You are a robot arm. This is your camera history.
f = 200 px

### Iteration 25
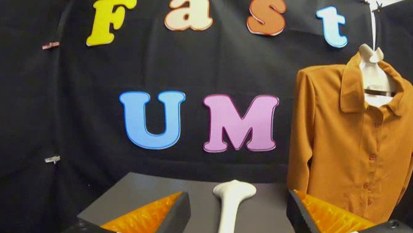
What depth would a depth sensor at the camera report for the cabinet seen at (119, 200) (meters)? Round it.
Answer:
0.46 m
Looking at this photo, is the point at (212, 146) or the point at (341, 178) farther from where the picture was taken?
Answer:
the point at (212, 146)
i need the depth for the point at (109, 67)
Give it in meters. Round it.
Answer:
0.90 m

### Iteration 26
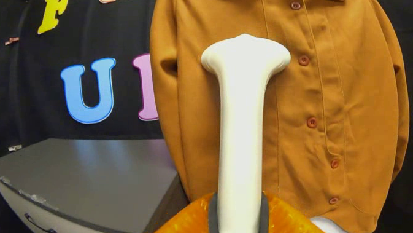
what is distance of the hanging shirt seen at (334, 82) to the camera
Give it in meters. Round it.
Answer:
0.25 m
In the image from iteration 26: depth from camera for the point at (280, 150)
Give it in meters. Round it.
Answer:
0.27 m
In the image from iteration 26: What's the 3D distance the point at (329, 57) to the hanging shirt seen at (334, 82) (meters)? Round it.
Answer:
0.04 m

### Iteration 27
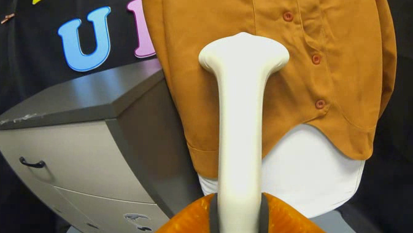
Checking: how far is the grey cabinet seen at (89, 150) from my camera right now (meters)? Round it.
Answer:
0.22 m
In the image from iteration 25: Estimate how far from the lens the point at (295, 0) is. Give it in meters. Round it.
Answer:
0.84 m

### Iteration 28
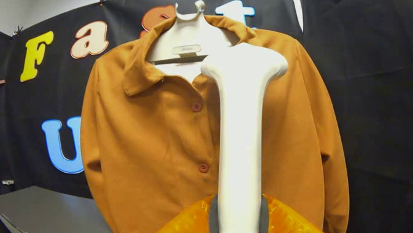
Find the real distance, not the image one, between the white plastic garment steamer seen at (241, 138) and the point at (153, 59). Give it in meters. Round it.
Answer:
0.26 m

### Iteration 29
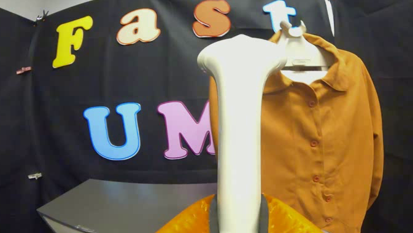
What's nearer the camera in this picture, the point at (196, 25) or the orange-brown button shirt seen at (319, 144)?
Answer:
the orange-brown button shirt seen at (319, 144)
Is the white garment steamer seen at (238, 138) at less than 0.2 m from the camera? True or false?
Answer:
true
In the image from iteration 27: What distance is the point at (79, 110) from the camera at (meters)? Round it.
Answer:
0.19 m
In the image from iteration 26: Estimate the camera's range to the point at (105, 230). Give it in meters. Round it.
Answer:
0.15 m

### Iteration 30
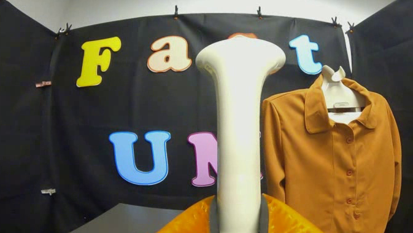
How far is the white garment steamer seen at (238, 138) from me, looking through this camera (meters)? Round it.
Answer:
0.13 m
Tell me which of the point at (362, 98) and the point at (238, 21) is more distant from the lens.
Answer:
the point at (238, 21)
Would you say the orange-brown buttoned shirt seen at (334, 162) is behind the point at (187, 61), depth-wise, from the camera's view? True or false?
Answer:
false
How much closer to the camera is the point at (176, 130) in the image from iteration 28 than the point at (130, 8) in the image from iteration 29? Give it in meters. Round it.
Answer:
0.61 m
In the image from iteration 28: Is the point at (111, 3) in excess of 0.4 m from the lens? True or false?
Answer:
true
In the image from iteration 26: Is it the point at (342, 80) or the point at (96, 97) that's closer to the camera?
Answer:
the point at (342, 80)
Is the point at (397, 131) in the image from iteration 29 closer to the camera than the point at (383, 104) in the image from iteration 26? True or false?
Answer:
false
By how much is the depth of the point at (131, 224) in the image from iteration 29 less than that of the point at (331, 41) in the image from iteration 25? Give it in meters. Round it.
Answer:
0.49 m
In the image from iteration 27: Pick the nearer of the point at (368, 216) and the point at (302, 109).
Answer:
the point at (302, 109)
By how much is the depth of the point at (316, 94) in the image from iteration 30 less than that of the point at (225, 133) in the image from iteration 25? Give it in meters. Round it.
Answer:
0.52 m
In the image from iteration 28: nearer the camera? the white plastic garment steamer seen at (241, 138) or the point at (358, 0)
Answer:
the white plastic garment steamer seen at (241, 138)
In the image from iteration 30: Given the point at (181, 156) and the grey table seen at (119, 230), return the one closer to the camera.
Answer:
the grey table seen at (119, 230)
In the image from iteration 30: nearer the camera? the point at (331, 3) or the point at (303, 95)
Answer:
the point at (303, 95)
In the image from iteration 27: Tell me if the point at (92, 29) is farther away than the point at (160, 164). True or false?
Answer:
true
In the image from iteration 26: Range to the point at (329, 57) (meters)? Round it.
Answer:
0.24 m
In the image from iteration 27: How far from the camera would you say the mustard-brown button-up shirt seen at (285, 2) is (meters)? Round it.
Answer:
0.24 m
